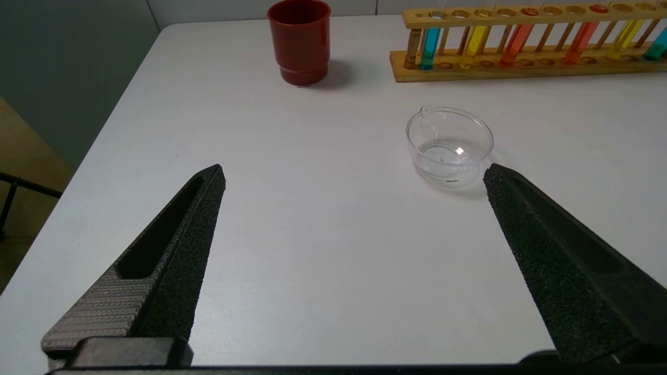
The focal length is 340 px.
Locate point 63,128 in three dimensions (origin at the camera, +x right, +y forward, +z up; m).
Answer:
(-0.676, 0.843, 0.142)

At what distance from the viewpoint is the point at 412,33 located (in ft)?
1.422

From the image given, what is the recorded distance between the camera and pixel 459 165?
339 millimetres

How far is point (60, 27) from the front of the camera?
0.634 metres

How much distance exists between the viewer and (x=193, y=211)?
0.095 metres

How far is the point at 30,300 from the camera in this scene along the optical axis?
0.939ft

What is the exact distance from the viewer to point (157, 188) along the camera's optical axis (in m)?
0.361

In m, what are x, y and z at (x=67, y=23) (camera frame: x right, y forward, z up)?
(-0.495, 0.627, 0.305)

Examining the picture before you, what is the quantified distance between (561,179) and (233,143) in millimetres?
368

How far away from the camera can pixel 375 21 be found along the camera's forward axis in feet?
1.931

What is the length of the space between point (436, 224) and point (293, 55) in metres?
0.284

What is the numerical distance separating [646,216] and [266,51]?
1.711ft

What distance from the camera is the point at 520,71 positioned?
0.465m

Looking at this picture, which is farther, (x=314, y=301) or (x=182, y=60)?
(x=182, y=60)

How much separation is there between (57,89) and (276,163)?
0.690 meters

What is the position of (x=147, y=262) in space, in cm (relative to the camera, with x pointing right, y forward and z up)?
(-4.3, 7.9, -1.8)

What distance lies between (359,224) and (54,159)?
1771 mm

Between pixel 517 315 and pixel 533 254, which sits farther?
pixel 517 315

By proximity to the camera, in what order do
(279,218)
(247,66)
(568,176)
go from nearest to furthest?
(279,218) < (568,176) < (247,66)

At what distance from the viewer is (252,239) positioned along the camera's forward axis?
1.044 feet

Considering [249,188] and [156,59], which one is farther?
[156,59]

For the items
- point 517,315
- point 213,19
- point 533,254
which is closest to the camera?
point 533,254

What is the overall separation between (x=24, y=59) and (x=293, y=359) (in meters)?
0.840
